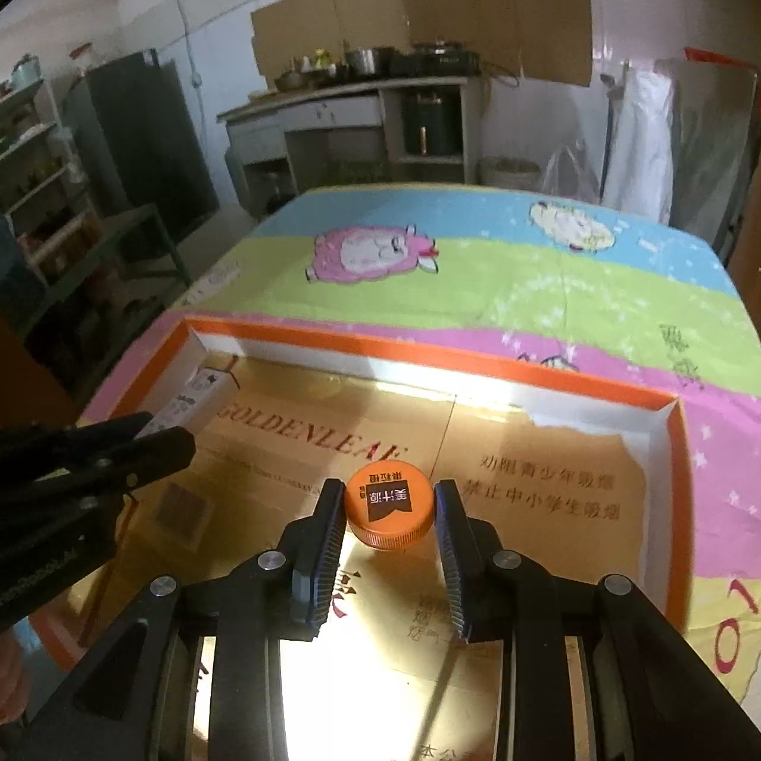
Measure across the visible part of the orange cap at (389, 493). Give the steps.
Physical size ≈ 3.0 cm
Endpoints: (389, 459), (389, 549)
Size in the image = 549 − 459 = 90 px
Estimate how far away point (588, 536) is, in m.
0.132
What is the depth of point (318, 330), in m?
0.189
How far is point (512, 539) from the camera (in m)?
0.138
